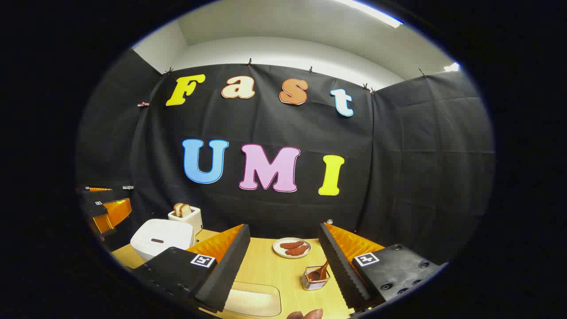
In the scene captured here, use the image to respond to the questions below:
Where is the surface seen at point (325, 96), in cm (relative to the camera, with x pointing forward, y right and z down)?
(101.5, 34.0, -61.4)

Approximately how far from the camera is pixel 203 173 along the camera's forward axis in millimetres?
793

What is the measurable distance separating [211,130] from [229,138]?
0.453 ft

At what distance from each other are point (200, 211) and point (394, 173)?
1.38 meters

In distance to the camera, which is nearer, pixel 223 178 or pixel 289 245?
pixel 289 245

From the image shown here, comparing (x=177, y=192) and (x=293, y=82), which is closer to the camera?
(x=177, y=192)

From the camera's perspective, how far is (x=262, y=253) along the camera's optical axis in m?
0.58

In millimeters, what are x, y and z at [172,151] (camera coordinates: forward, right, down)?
(703, -720, -82)

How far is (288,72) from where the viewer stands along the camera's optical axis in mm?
976

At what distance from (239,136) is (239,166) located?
0.22 metres

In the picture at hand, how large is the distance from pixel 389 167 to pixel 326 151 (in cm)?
51.5

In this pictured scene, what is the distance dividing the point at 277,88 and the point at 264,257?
121.2 cm

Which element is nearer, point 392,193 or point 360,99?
point 392,193

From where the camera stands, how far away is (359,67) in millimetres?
1188

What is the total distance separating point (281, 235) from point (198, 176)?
0.71m

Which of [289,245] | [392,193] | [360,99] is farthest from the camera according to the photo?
[360,99]

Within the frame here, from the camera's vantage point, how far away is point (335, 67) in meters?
1.15

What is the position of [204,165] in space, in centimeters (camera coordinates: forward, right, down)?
(79.6, -50.0, 1.8)

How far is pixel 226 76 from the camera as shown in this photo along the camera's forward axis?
828 millimetres

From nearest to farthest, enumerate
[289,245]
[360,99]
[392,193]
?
[289,245], [392,193], [360,99]

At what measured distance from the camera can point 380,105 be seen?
981mm

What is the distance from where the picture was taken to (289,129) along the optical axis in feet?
3.02

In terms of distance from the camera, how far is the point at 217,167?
0.83m
